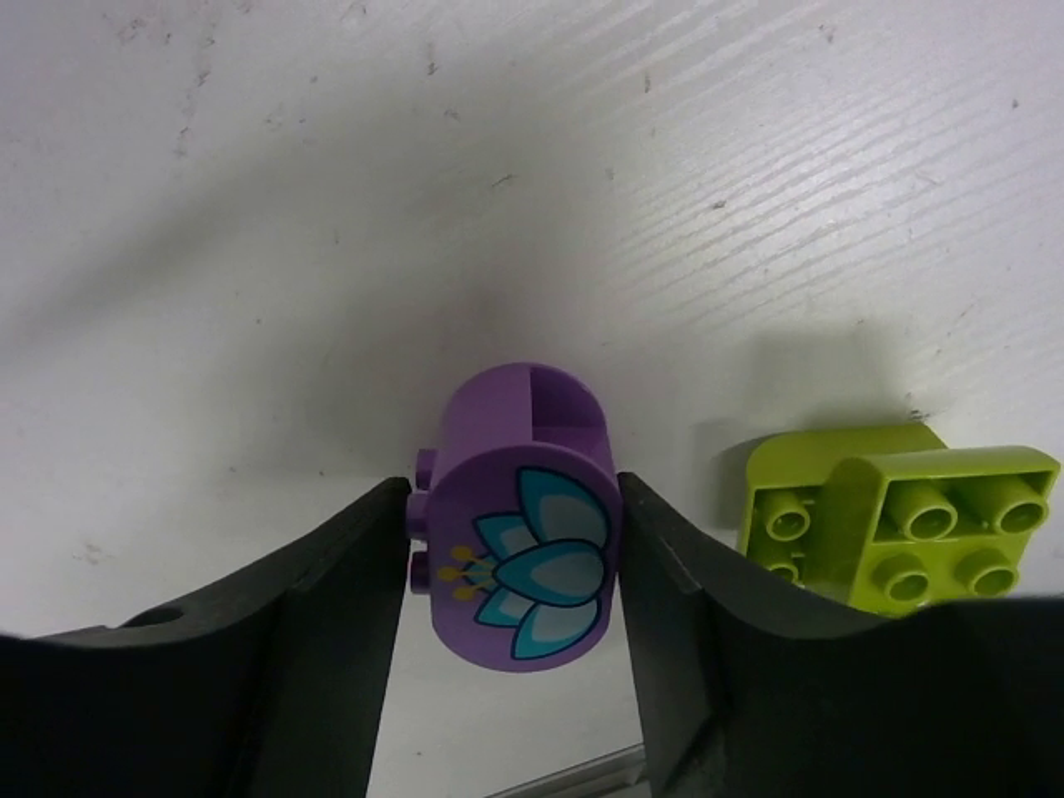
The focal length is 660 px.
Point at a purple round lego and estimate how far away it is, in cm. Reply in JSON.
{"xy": [519, 511], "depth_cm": 12.3}
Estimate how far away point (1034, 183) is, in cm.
12.5
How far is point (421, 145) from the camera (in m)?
0.118
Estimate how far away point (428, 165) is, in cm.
12.0
